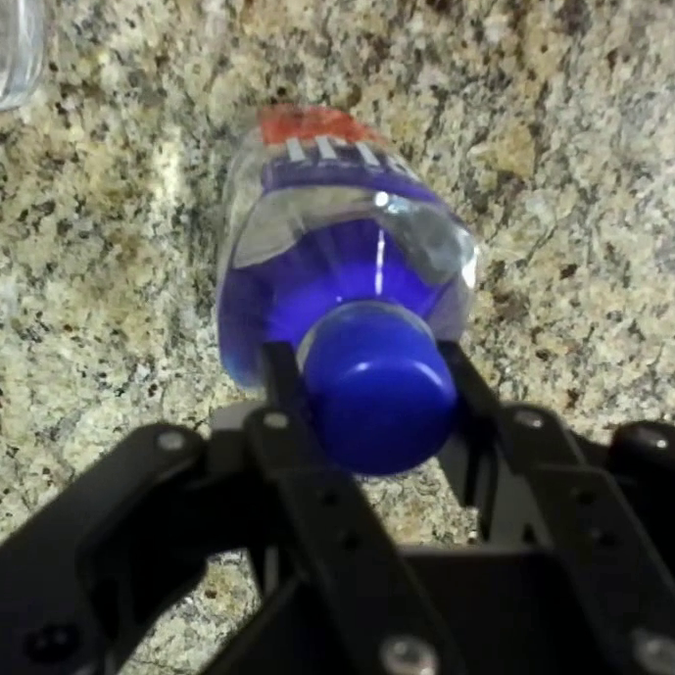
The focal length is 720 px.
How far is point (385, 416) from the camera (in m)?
0.137
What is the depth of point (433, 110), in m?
0.301
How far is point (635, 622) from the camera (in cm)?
7.3
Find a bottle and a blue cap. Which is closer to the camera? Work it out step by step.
Bottle: pixel (346, 255), depth ≈ 16.4 cm
Blue cap: pixel (381, 389), depth ≈ 13.4 cm
Depths: 13.4 < 16.4
Closer: blue cap
